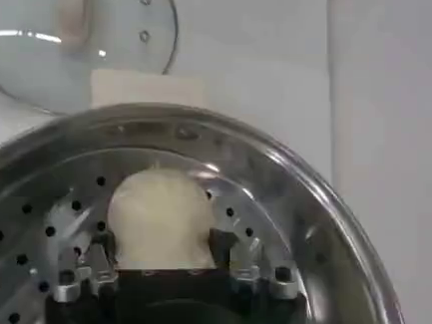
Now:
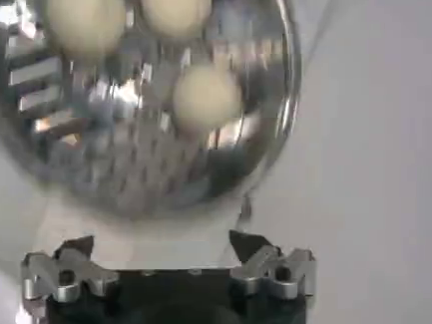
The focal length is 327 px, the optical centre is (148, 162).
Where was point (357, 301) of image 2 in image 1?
out of view
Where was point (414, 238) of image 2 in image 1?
out of view
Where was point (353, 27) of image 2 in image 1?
[373, 52]
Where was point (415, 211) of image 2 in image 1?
out of view
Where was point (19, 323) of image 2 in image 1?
out of view
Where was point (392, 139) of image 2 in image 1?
out of view
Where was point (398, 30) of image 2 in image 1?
out of view
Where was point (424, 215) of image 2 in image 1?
out of view
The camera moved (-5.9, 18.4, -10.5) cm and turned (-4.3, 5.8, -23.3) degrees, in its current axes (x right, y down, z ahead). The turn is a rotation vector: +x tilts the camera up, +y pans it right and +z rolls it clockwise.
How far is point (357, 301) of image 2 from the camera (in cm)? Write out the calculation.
Match in image 1: out of view, so can't triangulate
Depth ≈ 36.6 cm
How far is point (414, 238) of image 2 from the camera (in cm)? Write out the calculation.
Match in image 1: out of view, so can't triangulate
Depth ≈ 35.3 cm
